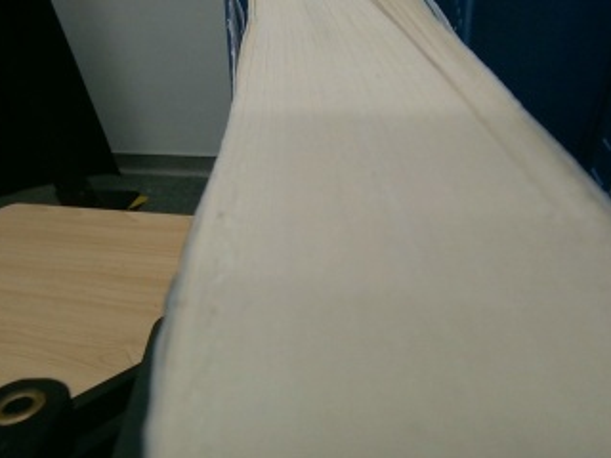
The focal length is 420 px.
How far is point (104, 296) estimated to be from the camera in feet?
1.254

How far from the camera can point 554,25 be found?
0.208 meters

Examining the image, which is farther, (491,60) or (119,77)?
(119,77)

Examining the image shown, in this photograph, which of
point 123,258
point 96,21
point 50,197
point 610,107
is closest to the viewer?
point 610,107

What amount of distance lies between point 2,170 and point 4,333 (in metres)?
1.373

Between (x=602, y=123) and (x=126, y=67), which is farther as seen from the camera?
(x=126, y=67)

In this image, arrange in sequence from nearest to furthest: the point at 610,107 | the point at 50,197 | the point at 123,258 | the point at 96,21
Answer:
1. the point at 610,107
2. the point at 123,258
3. the point at 96,21
4. the point at 50,197

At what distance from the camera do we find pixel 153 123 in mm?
1610

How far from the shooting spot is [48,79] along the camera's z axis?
1276 mm

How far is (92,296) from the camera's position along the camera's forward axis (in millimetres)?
384

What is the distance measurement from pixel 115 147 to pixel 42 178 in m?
0.334

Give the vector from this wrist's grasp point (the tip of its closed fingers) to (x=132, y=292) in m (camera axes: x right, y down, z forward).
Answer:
(-0.168, 0.053, 0.270)

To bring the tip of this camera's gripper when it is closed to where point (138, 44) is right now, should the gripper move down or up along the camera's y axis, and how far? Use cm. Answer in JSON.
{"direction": "up", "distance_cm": 64.3}

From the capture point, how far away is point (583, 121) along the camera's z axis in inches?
9.19

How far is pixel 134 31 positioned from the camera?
138.9 cm

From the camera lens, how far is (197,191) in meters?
1.610

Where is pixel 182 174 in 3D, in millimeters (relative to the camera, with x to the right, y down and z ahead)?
(-515, -228, 1728)

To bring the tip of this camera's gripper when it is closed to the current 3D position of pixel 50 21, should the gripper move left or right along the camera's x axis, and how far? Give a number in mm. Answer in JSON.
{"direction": "left", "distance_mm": 757}

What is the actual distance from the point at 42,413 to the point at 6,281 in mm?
450

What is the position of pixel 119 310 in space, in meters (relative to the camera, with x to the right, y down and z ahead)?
(-0.166, 0.073, 0.367)

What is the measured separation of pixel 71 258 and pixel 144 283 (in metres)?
0.105

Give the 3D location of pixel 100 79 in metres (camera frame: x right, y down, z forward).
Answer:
(-0.762, -0.557, 1.520)

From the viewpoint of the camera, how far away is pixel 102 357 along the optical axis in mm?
329

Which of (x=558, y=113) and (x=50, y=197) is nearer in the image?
(x=558, y=113)

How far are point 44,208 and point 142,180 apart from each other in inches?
50.27

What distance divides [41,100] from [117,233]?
1.127 m

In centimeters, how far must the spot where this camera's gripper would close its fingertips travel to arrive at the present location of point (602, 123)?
19.7
